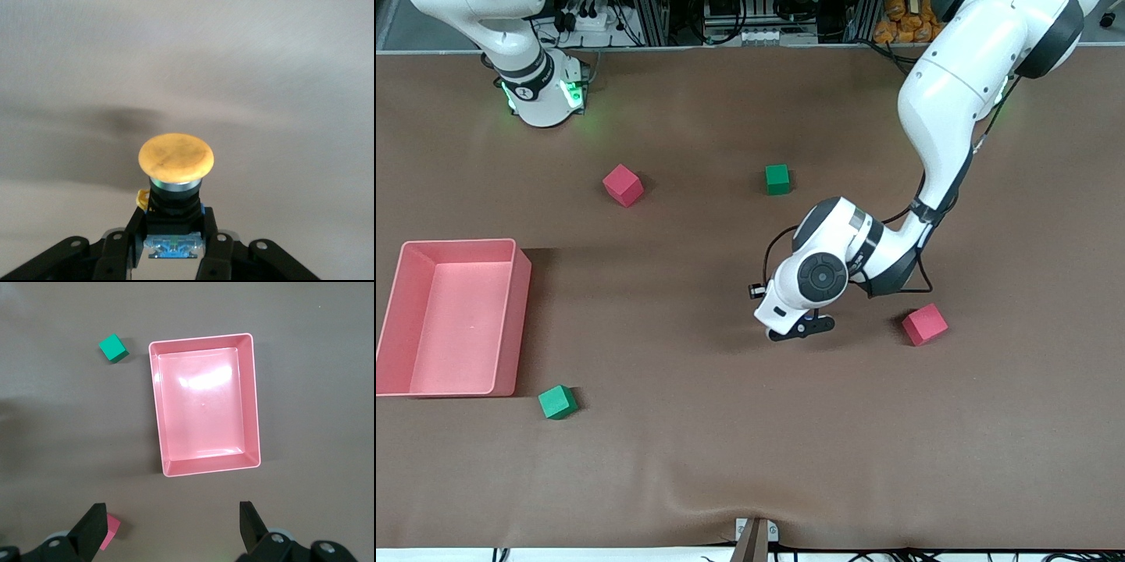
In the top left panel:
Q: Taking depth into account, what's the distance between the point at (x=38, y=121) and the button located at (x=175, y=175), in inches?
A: 5.1
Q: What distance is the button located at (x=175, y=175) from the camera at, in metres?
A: 0.107
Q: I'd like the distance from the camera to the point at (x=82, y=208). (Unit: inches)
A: 8.4
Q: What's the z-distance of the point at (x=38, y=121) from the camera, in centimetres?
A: 17.2
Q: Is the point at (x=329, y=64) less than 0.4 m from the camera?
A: Yes
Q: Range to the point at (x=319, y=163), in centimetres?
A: 21.6
